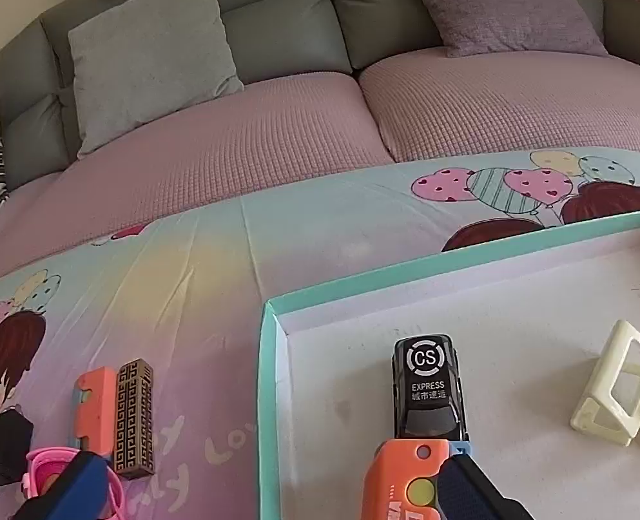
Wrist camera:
Say the depth of the spot at x=178, y=341. (Unit: metres) Roughly is fine.

0.26 m.

distance camera the spot at x=203, y=30
(Unit: metres) Roughly is fine.

0.73 m.

What is the depth value of the spot at x=371, y=472 in metres? Roughly is fine.

0.13 m.

Tell me which of the spot at x=271, y=216 and the spot at x=592, y=471 is more distant from the lens.

The spot at x=271, y=216.

how far the spot at x=178, y=341 from the spot at x=354, y=249
(Unit: metres) Roughly is fine.

0.14 m.

Please compute the straight-line distance between the spot at x=203, y=30 and the spot at x=371, y=472. (Unit: metres) Roughly is fine.

0.88 m.

